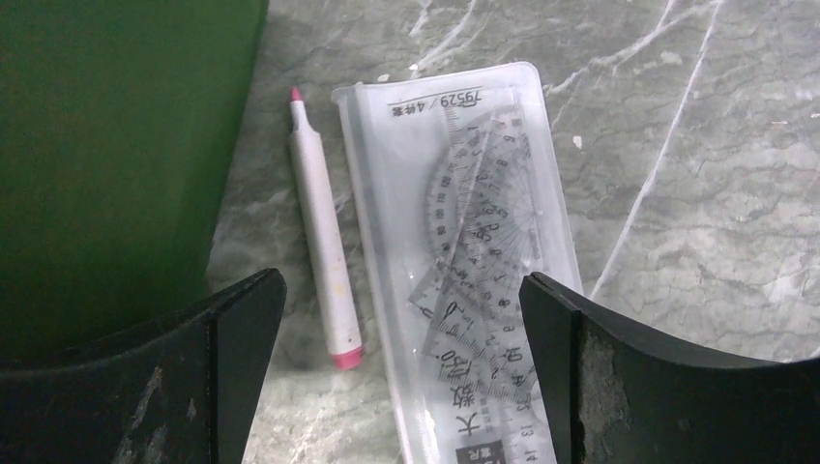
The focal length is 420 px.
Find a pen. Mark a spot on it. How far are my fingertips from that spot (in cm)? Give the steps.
Where the fingertips would meet: at (401, 282), depth ≈ 14.9 cm
Pen: at (342, 337), depth ≈ 16.0 cm
Ahead = object depth - fingertip depth = 16.0 - 14.9 = 1.1 cm
Right of the fingertips ≈ -2.3 cm
Down from the fingertips ≈ 2.2 cm
Distance = √(ahead² + right² + down²) = √(1.1² + (-2.3)² + 2.2²) = 3.4 cm
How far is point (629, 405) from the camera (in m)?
0.073
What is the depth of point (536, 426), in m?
0.167
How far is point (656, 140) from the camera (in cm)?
17.4
